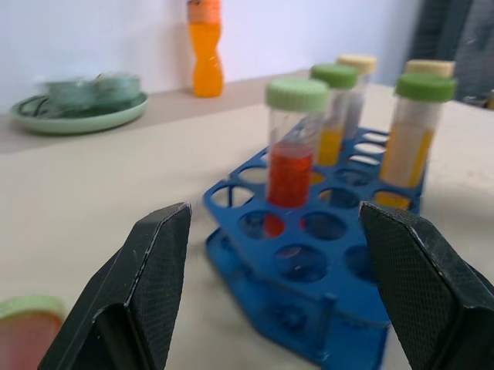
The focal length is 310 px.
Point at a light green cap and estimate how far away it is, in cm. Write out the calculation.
Pixel: (340, 76)
Edge pixels: (310, 73), (358, 78)
Size in pixels = √((358 − 310)² + (78 − 73)²) = 48 px
Physical size ≈ 3.4 cm
Depth = focal length × physical size / size in pixels = 310 × 3.4 / 48 = 22.0 cm
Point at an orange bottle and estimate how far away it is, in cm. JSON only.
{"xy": [204, 11], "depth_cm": 53.5}
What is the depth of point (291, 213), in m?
0.186
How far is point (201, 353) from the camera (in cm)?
15.2
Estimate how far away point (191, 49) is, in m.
0.646
